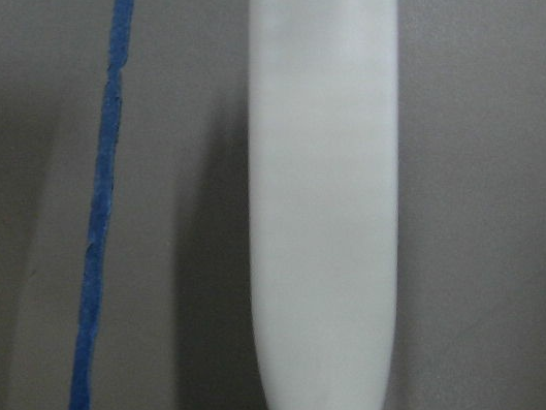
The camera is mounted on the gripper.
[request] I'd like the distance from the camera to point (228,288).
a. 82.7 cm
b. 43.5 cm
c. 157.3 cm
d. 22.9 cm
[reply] d.
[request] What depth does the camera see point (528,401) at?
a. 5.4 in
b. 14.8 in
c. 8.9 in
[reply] c.
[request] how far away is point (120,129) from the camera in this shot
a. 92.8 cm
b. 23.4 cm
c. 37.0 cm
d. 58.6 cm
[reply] b.
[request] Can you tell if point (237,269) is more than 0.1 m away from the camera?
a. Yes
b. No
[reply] a.
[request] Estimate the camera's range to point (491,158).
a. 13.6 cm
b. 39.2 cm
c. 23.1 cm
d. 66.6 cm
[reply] c.
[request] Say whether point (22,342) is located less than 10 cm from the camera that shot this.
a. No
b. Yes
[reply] a.
